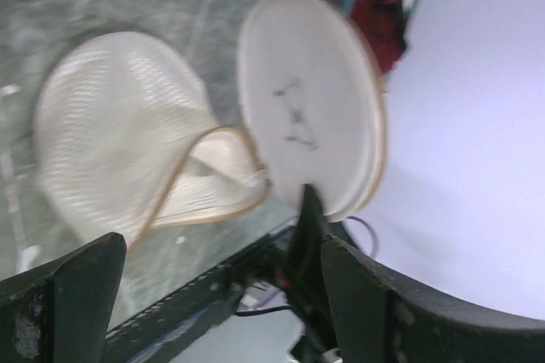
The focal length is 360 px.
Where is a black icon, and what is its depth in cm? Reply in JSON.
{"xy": [301, 135], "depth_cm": 26.7}
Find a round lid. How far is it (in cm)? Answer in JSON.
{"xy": [307, 73], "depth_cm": 23.3}
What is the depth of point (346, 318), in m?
0.11
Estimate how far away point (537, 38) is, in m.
0.52
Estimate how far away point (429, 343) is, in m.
0.07
